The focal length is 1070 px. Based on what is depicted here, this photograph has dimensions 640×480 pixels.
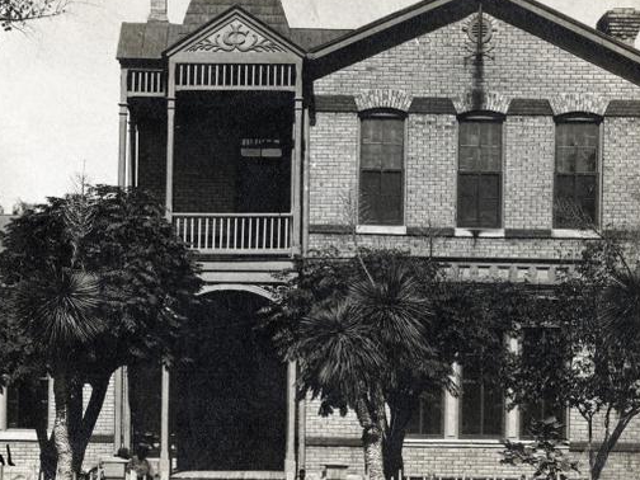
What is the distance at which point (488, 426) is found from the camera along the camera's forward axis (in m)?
19.1

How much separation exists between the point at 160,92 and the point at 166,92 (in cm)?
46

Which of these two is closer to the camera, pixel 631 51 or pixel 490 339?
pixel 490 339

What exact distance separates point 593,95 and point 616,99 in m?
0.44

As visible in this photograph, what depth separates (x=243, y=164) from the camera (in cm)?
2023

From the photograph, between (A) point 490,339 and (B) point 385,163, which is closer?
(A) point 490,339

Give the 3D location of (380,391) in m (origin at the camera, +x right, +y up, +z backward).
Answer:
(0.74, -1.88, -13.37)

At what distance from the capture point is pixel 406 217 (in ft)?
62.3

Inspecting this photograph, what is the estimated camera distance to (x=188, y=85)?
18.0m

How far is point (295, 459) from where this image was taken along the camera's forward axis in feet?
60.1

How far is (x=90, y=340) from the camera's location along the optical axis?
44.3 feet

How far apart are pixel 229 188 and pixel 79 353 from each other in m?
7.01

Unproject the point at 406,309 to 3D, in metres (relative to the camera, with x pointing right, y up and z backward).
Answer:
(1.06, -0.85, -13.28)

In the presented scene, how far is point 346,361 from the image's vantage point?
12829 millimetres

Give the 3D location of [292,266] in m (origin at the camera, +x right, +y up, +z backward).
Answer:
(-0.46, -0.44, -18.06)

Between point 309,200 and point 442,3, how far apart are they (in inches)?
164

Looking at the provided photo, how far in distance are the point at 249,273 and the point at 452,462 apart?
487cm

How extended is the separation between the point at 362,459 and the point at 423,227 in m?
4.19

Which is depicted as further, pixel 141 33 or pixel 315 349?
pixel 141 33

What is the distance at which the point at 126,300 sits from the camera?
13.5 metres

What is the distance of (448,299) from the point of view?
14299 millimetres
